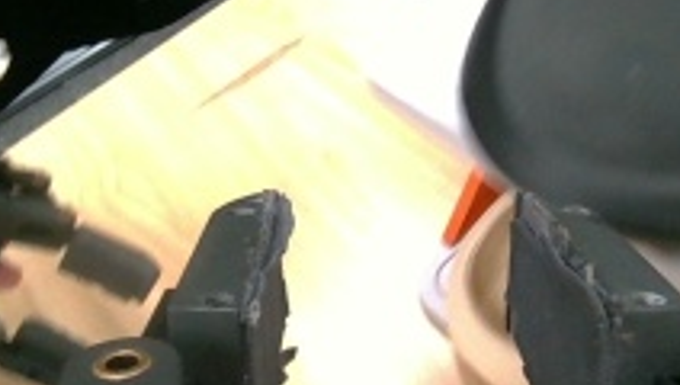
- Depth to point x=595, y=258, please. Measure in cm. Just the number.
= 8.1
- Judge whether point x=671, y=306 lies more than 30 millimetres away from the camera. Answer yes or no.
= Yes
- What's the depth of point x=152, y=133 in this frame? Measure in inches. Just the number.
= 17.6
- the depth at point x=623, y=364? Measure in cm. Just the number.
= 7.3
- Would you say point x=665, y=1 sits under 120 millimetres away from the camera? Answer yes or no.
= No
